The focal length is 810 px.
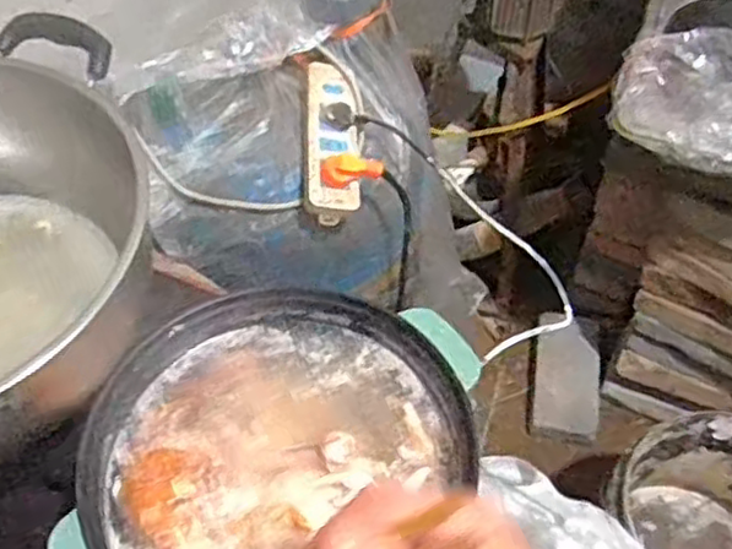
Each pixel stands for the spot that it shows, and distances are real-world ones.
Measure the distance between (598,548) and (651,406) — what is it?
0.873 m

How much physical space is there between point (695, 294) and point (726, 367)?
15.7cm

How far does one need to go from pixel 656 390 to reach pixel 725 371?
0.483 ft

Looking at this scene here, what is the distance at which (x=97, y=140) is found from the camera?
26.94 inches

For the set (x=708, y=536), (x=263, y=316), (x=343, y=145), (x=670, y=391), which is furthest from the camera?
(x=670, y=391)

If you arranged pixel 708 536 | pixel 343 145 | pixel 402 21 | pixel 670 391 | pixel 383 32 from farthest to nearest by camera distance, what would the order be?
pixel 402 21
pixel 670 391
pixel 708 536
pixel 383 32
pixel 343 145

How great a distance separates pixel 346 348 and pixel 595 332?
1.131m

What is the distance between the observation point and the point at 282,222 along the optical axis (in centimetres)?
87.1

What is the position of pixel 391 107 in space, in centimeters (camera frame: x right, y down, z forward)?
(3.0, -19.7, 95.1)

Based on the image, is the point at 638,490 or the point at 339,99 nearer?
the point at 339,99

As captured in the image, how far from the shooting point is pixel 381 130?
2.992 ft

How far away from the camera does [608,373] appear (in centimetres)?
145.7

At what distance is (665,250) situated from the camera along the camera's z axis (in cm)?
122.8

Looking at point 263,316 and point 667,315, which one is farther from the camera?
point 667,315

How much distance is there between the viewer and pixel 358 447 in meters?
0.578

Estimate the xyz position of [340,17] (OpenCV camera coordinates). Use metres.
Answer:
(-0.029, -0.284, 0.893)

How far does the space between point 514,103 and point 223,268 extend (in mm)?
811

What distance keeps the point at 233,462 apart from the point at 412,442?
12.5 centimetres

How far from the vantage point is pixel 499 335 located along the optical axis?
1.564m

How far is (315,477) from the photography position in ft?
1.800

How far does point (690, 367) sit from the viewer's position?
1.338 metres

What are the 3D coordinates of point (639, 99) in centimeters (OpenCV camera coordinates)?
(34.0, -21.7, 100.2)

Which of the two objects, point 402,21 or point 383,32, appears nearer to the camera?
point 383,32
